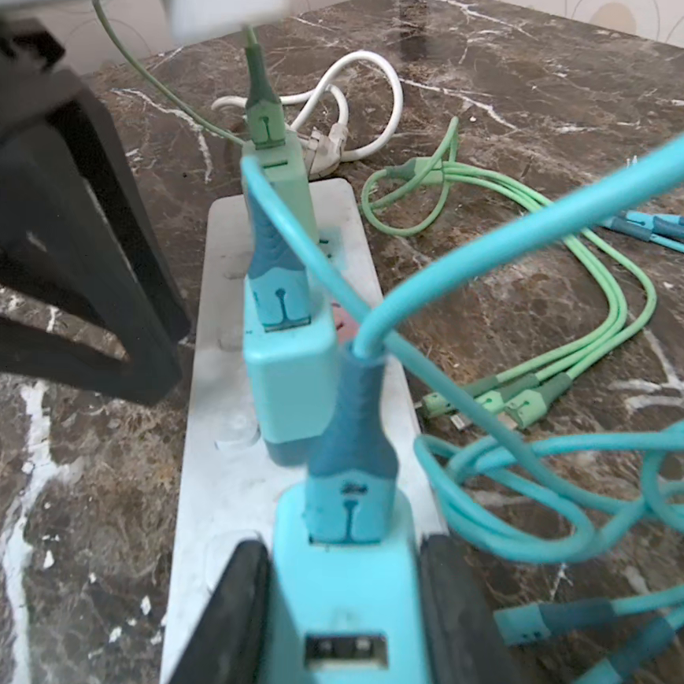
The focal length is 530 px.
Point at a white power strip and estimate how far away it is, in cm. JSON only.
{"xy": [234, 484], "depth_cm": 15.8}
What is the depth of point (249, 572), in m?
0.073
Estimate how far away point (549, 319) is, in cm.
24.2
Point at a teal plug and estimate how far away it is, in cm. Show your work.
Position in the image: (355, 464)
Opposite edges: (346, 543), (360, 358)
Apparent size = √((360 − 346)² + (543 − 358)²) = 186 px
Real size ≈ 2.7 cm
Depth = focal length × real size / apparent size = 530 × 2.7 / 186 = 7.7 cm
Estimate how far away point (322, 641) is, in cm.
6.8
